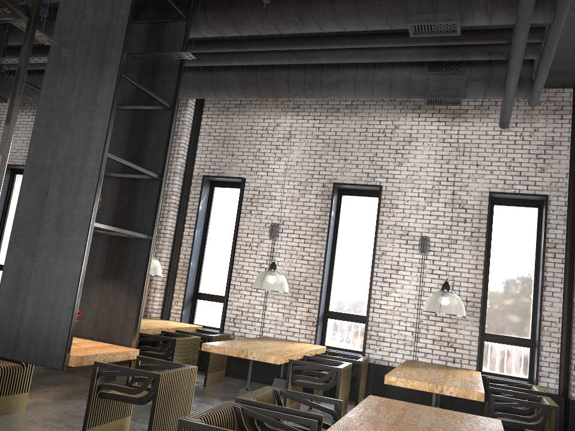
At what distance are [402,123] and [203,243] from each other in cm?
407

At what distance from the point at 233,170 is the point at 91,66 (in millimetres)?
4718

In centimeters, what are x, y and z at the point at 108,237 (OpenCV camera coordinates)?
(-189, 24, 561)

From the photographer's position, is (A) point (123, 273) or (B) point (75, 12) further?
(A) point (123, 273)

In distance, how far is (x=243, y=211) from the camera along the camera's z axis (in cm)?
921

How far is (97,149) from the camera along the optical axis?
4.61 metres

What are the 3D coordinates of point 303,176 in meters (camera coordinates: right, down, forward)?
(0.28, -0.65, 8.96)

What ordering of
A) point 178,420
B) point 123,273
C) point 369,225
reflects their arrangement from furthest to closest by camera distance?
point 369,225
point 123,273
point 178,420

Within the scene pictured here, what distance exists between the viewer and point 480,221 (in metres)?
7.94

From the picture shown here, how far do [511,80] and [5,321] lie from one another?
5870mm

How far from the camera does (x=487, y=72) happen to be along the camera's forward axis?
6.61 metres

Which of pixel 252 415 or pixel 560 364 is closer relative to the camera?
pixel 252 415

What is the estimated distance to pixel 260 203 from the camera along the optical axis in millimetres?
9134

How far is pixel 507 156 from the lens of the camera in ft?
26.2

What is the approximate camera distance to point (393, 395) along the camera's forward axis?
7863 millimetres

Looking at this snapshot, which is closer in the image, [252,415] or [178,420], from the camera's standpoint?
[178,420]

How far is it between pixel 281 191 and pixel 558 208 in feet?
14.0

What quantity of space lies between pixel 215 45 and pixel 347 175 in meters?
3.03

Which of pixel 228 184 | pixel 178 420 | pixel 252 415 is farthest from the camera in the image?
pixel 228 184

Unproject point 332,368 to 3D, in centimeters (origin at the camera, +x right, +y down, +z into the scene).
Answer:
(52, 175, 610)

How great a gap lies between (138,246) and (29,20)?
9.28 feet

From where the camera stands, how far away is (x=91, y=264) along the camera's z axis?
5.62 m

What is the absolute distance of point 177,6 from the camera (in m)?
5.54
